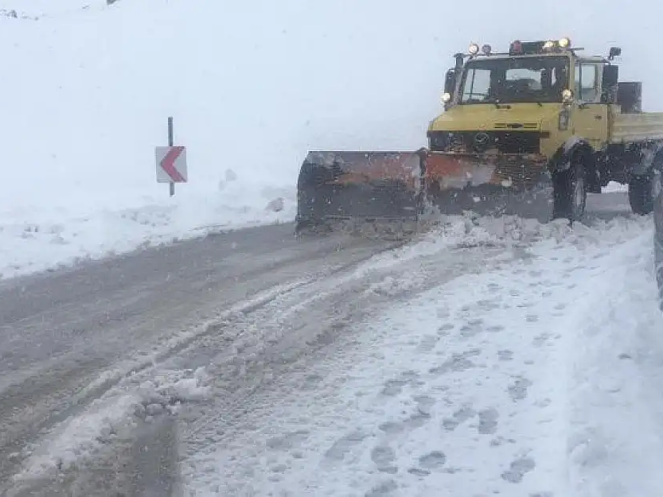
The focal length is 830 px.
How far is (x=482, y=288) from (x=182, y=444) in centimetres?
370

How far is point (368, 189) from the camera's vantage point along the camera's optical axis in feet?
35.1

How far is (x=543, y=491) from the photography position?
3580mm

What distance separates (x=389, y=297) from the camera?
704cm

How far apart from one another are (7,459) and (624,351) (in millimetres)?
3584

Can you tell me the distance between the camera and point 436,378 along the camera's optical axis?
16.5 feet

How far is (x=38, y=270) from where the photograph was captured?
28.2 ft

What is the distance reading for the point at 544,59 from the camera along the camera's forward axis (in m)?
11.0

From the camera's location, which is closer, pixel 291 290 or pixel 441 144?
pixel 291 290

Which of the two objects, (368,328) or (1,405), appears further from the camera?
(368,328)

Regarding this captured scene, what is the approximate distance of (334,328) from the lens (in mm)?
6198

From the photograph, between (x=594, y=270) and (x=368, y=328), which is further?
(x=594, y=270)

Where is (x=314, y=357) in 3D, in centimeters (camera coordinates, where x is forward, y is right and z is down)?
(556, -11, 73)

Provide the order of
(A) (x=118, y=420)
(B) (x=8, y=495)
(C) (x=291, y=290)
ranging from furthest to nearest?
(C) (x=291, y=290) → (A) (x=118, y=420) → (B) (x=8, y=495)

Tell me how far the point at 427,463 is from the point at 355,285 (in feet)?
11.9

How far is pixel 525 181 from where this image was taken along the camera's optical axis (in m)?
10.0

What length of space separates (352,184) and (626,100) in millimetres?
4873

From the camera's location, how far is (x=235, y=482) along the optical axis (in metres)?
3.86

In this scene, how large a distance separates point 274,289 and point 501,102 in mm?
5194

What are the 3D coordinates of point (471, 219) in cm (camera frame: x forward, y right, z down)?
(1024, 172, -35)

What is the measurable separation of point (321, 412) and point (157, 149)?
8.92m

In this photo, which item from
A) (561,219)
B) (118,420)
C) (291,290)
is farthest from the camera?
(561,219)

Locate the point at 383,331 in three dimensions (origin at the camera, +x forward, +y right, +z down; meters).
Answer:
(6.07, 0.38, 0.61)
